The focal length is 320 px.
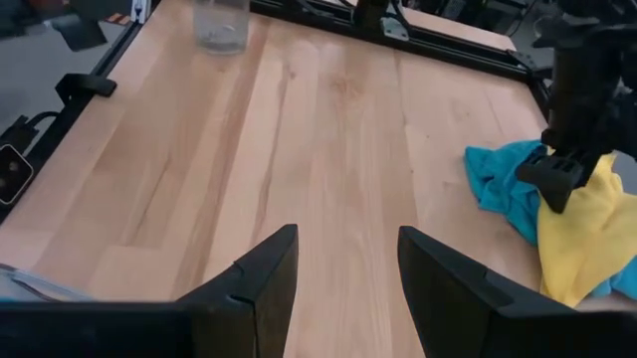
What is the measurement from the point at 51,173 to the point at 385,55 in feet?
1.743

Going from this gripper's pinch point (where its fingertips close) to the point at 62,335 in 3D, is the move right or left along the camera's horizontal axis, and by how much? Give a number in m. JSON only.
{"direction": "left", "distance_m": 0.039}

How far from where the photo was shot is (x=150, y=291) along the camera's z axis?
286mm

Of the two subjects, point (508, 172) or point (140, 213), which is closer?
point (140, 213)

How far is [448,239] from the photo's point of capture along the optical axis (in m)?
0.398

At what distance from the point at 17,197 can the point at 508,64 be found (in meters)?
0.805

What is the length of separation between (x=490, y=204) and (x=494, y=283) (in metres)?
0.420

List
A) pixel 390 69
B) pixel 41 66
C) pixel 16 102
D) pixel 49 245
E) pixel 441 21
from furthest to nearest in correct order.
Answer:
1. pixel 441 21
2. pixel 390 69
3. pixel 41 66
4. pixel 16 102
5. pixel 49 245

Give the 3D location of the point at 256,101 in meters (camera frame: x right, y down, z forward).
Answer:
(-0.090, -0.111, 0.451)

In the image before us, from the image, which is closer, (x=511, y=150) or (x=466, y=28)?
(x=511, y=150)

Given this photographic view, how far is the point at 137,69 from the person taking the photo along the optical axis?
1.425ft

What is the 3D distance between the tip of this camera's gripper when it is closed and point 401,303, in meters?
0.263

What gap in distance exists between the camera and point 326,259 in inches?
13.60

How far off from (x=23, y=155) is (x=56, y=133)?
0.181 ft

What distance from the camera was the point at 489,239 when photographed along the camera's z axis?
41.4cm

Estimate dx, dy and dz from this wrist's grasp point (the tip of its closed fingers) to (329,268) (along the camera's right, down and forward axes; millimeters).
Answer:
(-1, 74, 230)

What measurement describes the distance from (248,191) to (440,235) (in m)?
0.238

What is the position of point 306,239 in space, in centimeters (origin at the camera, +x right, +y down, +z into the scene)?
(-1.6, 6.3, 35.2)

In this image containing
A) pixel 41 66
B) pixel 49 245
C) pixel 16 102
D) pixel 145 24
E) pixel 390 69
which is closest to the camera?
pixel 49 245

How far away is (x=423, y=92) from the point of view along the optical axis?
56.0 cm

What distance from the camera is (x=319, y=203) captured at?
38.3 cm

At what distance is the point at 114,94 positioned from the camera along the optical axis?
40.1cm

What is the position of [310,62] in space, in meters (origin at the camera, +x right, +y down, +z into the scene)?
(-0.018, -0.196, 0.533)

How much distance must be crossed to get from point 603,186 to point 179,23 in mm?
659

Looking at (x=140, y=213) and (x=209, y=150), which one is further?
(x=209, y=150)

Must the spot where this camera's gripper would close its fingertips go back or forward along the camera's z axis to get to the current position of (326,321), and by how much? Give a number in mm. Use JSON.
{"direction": "forward", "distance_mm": 200}

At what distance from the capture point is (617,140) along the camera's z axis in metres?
0.343
